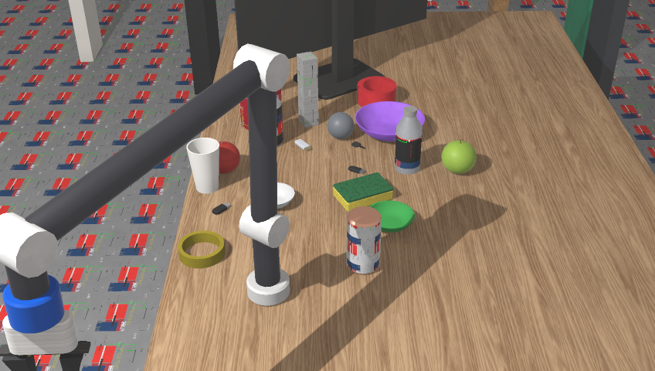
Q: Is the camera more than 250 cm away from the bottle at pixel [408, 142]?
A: No.
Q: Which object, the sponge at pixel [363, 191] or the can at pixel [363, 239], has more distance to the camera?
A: The sponge.
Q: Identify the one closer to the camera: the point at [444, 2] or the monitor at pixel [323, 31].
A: The monitor at pixel [323, 31].
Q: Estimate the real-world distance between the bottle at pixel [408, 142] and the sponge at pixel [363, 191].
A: Approximately 16 cm.
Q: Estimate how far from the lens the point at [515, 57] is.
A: Approximately 240 cm.
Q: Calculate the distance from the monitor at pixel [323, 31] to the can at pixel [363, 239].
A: Approximately 82 cm.
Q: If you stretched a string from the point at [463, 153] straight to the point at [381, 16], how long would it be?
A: Approximately 61 cm.
